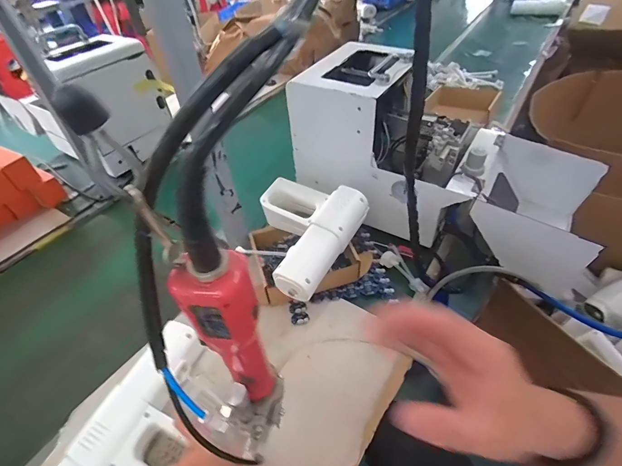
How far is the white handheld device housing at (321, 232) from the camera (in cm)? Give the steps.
Edges: (303, 185), (303, 301)
Actual size ≈ 19.4 cm
Size in pixels = 301 − 185 = 116 px
Focal length ≈ 350 px
Distance from the camera = focal length × actual size ÷ size in pixels = 350 × 19.4 ÷ 116 = 58.5 cm
